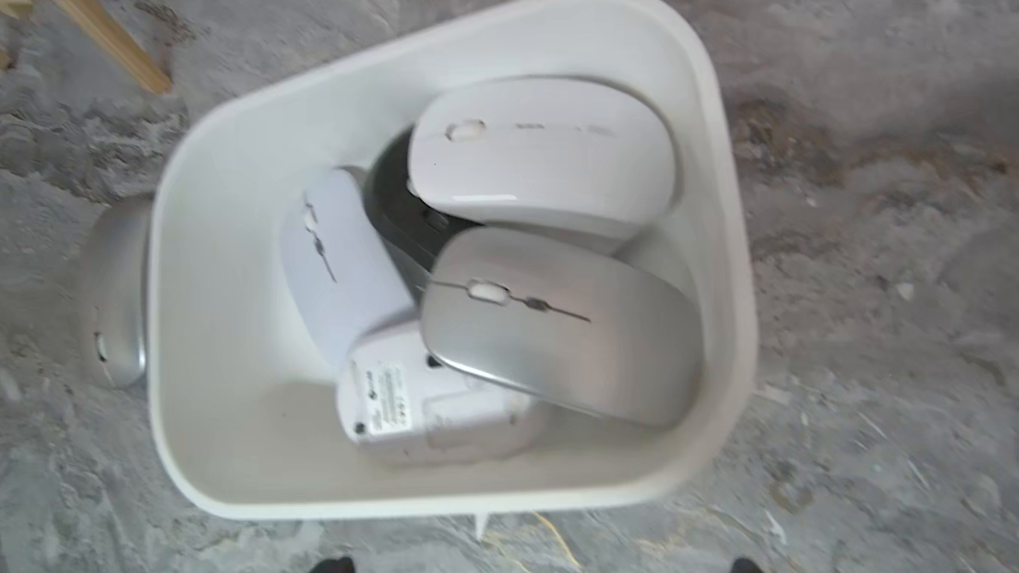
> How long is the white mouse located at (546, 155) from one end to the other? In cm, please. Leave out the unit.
11.1
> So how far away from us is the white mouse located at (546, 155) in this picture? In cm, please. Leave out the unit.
19.4
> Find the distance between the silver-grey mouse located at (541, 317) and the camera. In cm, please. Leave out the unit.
18.4
